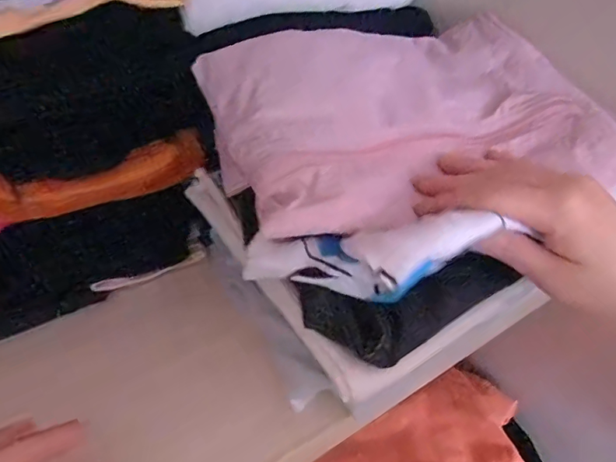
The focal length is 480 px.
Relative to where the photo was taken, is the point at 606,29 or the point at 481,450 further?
the point at 606,29

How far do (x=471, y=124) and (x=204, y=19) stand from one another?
24.1cm

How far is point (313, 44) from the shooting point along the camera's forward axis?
400mm

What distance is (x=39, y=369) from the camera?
0.388m

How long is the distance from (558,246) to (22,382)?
37.7 centimetres

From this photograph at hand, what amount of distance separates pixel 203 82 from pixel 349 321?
0.723ft

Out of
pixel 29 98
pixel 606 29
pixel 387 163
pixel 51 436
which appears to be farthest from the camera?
pixel 606 29

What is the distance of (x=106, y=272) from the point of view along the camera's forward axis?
440 mm

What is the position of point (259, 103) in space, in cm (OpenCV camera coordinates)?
(-3.2, -8.9, 34.2)

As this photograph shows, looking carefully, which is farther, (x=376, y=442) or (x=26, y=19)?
(x=376, y=442)

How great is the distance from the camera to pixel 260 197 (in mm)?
305

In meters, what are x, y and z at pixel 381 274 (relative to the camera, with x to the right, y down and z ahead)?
(0.038, 0.022, 0.242)

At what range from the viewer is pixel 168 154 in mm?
417

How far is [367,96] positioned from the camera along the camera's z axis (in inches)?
14.32

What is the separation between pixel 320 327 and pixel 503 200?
0.432 ft

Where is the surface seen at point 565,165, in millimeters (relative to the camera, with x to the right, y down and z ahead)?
(186, -47, 325)

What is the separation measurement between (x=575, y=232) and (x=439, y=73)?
21.1cm

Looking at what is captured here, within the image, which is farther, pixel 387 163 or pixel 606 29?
pixel 606 29

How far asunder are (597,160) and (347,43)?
0.746 ft

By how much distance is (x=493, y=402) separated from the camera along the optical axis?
0.536 metres

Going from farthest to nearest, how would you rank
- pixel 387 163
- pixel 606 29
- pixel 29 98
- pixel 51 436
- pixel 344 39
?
1. pixel 606 29
2. pixel 344 39
3. pixel 29 98
4. pixel 387 163
5. pixel 51 436

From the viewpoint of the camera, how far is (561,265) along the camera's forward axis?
0.254 meters

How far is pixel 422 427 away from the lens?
1.667 ft
